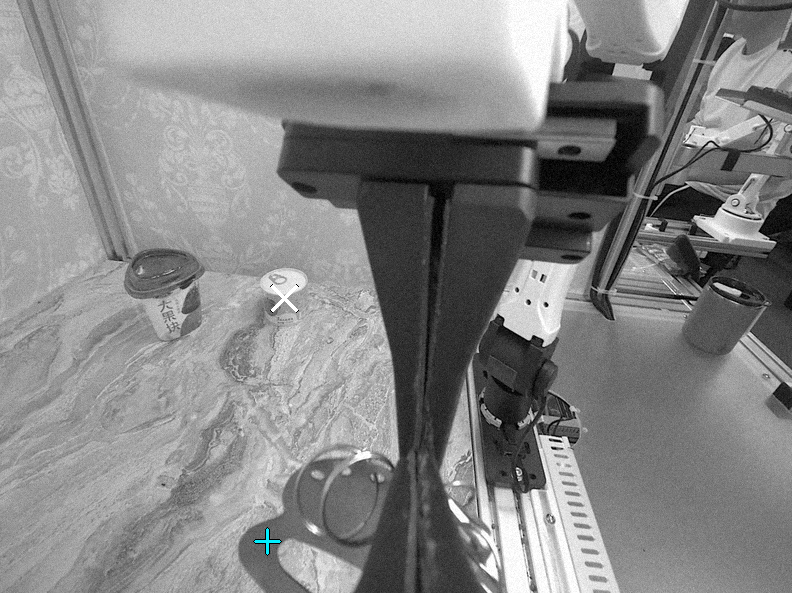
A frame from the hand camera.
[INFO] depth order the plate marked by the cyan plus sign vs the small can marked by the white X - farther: The small can.
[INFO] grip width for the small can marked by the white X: 7.2cm.
